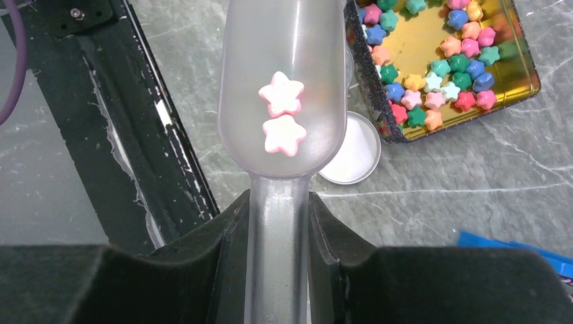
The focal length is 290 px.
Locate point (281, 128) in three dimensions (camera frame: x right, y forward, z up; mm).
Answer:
(-4, 120, 13)

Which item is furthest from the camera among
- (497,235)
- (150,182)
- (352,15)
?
(497,235)

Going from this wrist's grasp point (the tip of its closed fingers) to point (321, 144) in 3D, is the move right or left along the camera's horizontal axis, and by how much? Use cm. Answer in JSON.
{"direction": "right", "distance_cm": 1.8}

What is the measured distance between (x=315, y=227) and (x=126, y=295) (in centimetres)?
6.5

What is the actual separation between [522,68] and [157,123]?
418 mm

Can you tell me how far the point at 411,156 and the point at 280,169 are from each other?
28.1cm

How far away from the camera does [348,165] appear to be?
13.80 inches

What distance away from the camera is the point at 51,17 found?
1.065ft

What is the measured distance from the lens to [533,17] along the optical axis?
0.37m

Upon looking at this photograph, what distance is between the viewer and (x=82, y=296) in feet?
0.10

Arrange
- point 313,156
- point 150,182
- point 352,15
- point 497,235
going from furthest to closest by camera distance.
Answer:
point 497,235 > point 150,182 > point 352,15 > point 313,156

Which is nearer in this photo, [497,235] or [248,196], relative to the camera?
[248,196]

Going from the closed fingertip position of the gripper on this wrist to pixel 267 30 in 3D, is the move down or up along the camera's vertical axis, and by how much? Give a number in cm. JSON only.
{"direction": "up", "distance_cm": 7.2}

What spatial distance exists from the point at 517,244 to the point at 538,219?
0.08 meters

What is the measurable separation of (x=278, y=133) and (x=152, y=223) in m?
0.27

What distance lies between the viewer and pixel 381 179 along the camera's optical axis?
35.5cm

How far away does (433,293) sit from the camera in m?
0.03

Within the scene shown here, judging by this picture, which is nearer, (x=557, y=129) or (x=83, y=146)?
(x=83, y=146)

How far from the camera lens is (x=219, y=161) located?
0.34m

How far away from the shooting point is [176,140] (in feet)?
1.11

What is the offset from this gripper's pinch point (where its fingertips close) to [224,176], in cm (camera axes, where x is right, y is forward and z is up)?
(-7.3, 19.3, 0.0)

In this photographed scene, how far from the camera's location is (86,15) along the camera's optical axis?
1.071ft

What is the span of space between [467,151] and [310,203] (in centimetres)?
32.0

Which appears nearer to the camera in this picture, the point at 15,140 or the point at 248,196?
the point at 248,196

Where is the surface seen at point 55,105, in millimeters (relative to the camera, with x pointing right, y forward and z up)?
(-266, 326, 62)

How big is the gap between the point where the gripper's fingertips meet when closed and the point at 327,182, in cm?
20.7

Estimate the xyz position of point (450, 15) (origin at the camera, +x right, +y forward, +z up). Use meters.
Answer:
(0.191, 0.349, 0.175)
